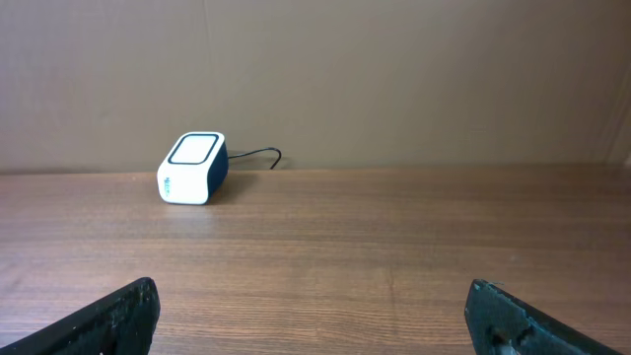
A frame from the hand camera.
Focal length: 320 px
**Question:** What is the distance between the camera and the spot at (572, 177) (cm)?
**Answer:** 55.7 cm.

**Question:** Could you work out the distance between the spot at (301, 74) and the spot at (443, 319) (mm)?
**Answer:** 443 mm.

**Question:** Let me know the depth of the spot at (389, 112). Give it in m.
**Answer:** 0.594 m.

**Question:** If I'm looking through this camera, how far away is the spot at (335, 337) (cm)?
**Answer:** 29.2 cm.

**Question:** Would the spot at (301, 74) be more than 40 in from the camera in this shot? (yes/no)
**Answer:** No.

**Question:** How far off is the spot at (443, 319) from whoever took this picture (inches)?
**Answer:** 11.9 in.

